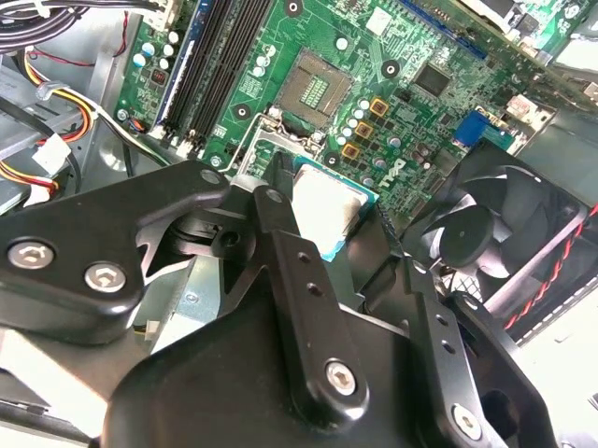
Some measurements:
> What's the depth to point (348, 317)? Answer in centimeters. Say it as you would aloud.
Nine centimetres
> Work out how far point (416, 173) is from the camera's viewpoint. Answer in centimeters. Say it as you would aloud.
Twenty-nine centimetres
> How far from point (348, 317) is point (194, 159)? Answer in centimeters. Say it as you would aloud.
Twenty-one centimetres
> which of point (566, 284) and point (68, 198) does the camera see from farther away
Point (566, 284)
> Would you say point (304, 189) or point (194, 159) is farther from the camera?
Point (194, 159)
